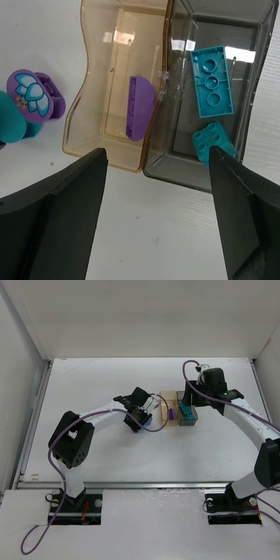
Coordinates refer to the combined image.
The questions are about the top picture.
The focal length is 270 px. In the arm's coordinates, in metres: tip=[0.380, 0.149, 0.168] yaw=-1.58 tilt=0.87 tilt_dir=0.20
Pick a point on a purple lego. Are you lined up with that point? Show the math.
Purple lego: pixel (139, 107)
Going straight down, the gripper lands at: (192, 133)
Error right in the image ≈ -0.047 m
Error up in the image ≈ 0.026 m
Image right, in the arm's axes = (cos(yaw), sin(yaw)) = (cos(-1.58), sin(-1.58)) = (-0.009, -1.000)
Image up, in the arm's axes = (-sin(yaw), cos(yaw)) = (1.000, -0.009)
Move = error right × image right + error up × image up = -0.047 × (-0.009, -1.000) + 0.026 × (1.000, -0.009) = (0.026, 0.047) m
Target = tip + move = (0.380, 0.149) + (0.026, 0.047) = (0.406, 0.196) m
Length of the move = √(0.026² + 0.047²) = 0.054 m
Lined up (within 0.02 m)? 0.054 ≥ 0.02, so no
